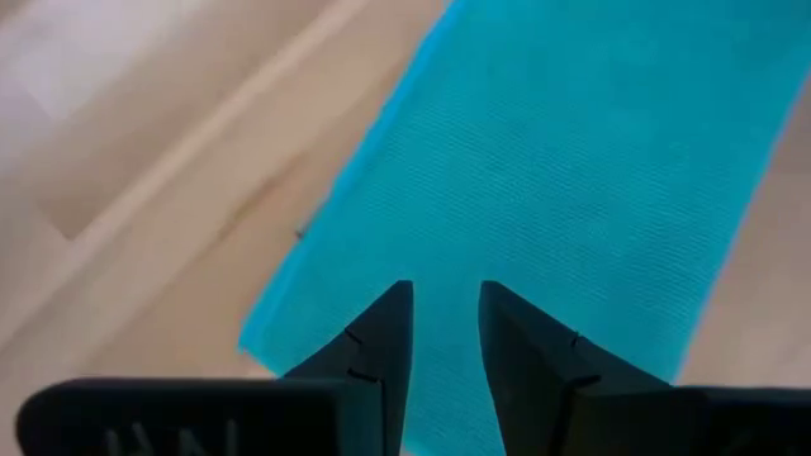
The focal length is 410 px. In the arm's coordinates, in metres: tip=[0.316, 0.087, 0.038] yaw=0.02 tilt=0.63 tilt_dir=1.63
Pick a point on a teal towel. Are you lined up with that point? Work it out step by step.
Teal towel: pixel (553, 172)
Going straight down, the gripper lands at: (440, 316)
Error right in the image ≈ 0.044 m
Error up in the image ≈ 0.054 m
Image right, in the arm's axes = (cos(yaw), sin(yaw)) = (cos(0.02), sin(0.02)) = (1.000, 0.020)
Image up, in the arm's axes = (-sin(yaw), cos(yaw)) = (-0.020, 1.000)
Move = error right * image right + error up * image up = 0.044 * (1.000, 0.020) + 0.054 * (-0.020, 1.000) = (0.043, 0.055) m
Goal = tip + move = (0.316, 0.087) + (0.043, 0.055) = (0.359, 0.142) m
Length of the move = sqrt(0.043^2 + 0.055^2) = 0.070 m
Lined up (within 0.02 m)? 0.070 >= 0.02, so no
